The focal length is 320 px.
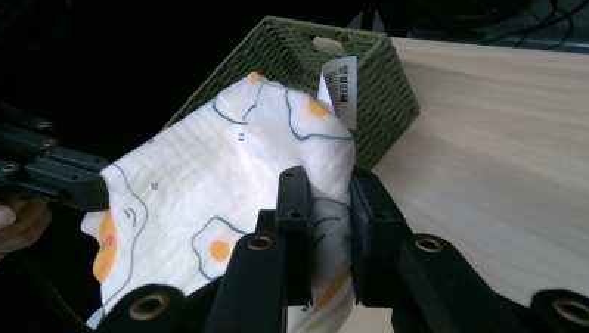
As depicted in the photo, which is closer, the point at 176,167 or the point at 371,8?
the point at 176,167

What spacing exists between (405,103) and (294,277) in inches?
13.52

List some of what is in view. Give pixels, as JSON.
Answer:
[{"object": "white care label", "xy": [340, 86]}]

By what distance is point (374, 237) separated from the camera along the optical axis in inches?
2.98

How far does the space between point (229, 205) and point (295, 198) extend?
0.209ft

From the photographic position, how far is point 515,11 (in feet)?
3.959

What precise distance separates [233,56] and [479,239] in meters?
0.415

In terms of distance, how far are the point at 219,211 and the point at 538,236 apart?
27.1 centimetres

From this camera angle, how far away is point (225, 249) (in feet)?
0.415

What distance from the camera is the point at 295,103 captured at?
0.135m

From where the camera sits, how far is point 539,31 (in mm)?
1171

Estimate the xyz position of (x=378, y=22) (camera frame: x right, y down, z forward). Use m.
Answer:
(0.390, -0.668, 1.484)

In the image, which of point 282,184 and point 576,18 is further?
point 576,18

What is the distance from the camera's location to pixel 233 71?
51.4 cm

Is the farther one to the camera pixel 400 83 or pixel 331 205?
pixel 400 83

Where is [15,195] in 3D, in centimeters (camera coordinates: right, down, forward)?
(-15.1, 1.6, 17.2)

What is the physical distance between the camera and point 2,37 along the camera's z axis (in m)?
0.758

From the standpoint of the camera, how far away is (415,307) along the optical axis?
67mm
